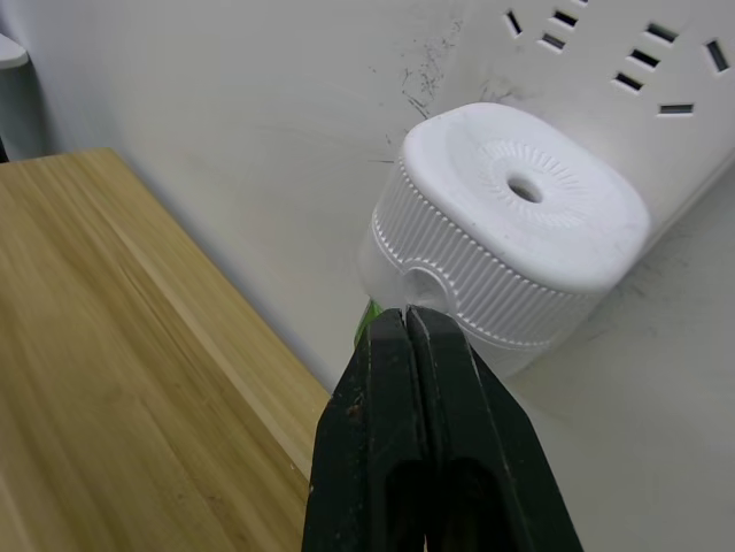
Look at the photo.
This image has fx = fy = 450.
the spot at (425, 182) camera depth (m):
0.10
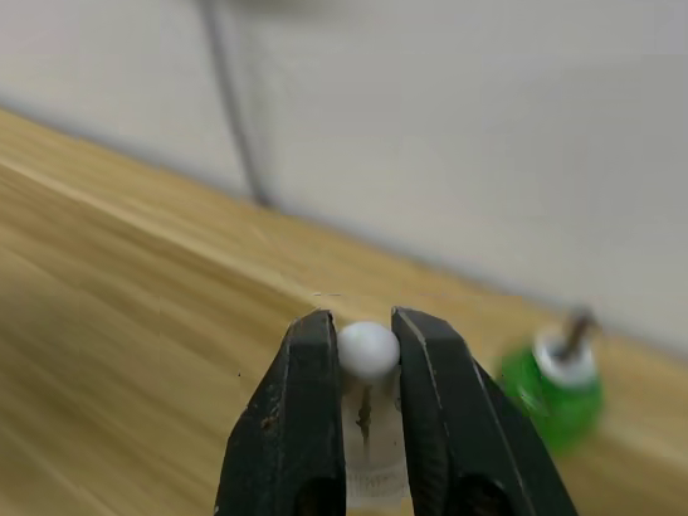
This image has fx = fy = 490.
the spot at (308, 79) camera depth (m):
0.27
